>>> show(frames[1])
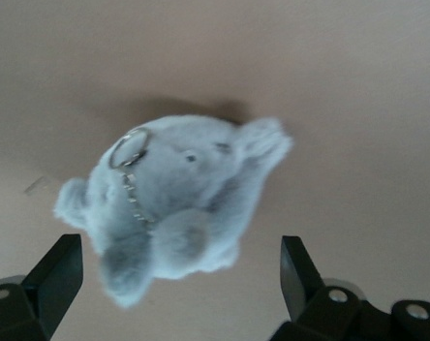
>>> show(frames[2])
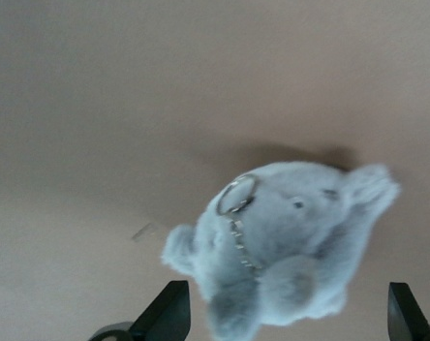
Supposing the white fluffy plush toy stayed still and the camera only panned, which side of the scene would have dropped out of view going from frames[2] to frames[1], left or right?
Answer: Left
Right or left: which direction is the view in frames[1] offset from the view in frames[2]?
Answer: Right
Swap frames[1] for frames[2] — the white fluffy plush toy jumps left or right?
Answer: Right
